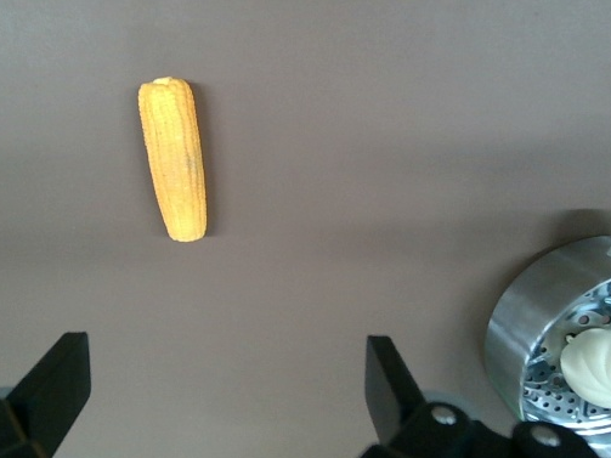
claw alignment to the corn at pixel (167, 103): left by 71 mm and up by 93 mm
